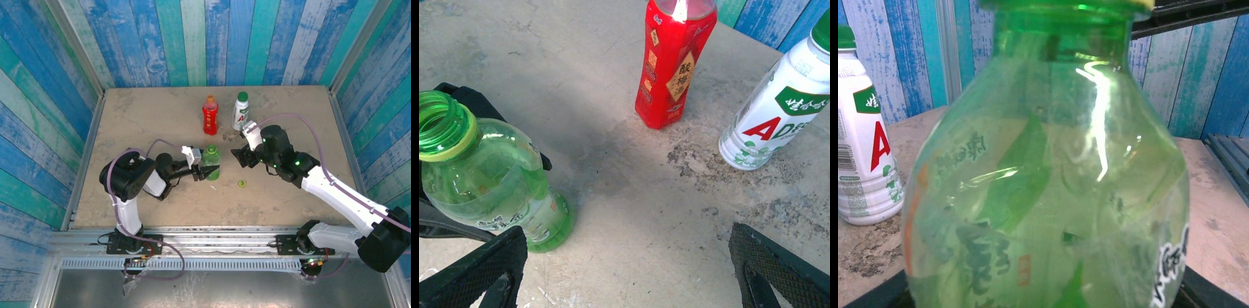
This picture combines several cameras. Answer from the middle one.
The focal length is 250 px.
Query: how much further back is the point at (536, 98) compared to the red bottle @ (676, 64)
Answer in millimetres. Digits only.
Result: 126
Query: In this picture, how far from the camera is the point at (614, 113)? Answer in millimetres. Digits only.
Result: 383
Query: 1000 mm: is the point at (737, 74) farther than that from the camera? Return a boolean.
Result: false
Query: Give me the depth of the point at (828, 136). Answer in millimetres. Digits only.
Result: 377
Query: I'd like the distance from the camera to the point at (638, 121). Answer in millimetres. Digits only.
Result: 377
Query: Report the depth value at the point at (720, 287). Answer in millimetres. Digits only.
Result: 273
